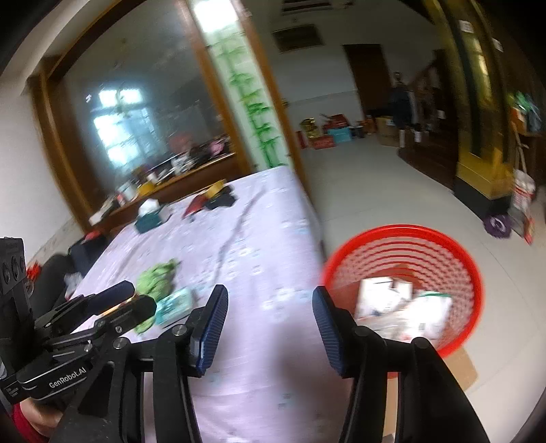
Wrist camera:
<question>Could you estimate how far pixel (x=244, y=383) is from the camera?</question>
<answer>186 millimeters</answer>
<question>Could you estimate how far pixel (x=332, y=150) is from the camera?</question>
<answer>3345 millimeters</answer>
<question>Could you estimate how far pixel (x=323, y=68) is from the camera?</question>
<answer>3105 millimeters</answer>
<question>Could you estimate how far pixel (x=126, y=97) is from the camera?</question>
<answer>843 millimeters</answer>
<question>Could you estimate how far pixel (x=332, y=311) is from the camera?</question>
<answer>92 millimeters</answer>
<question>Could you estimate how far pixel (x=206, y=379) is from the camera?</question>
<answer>200 millimeters</answer>
